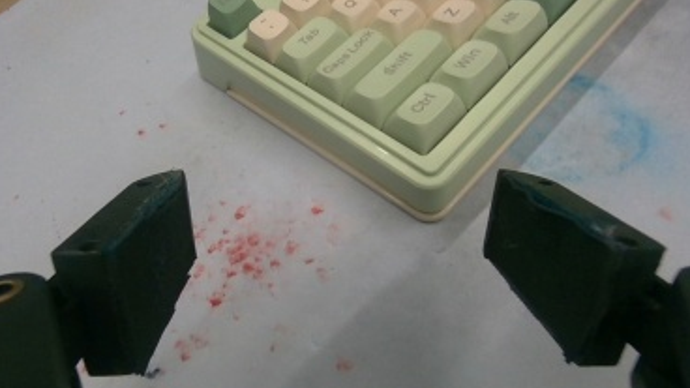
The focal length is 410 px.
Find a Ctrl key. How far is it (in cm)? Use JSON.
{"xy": [430, 111], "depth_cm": 12.9}
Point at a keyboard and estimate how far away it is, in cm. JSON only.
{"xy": [405, 83], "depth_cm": 13.7}
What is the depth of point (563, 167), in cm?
13.9
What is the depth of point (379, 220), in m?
0.148
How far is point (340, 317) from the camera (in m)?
0.134
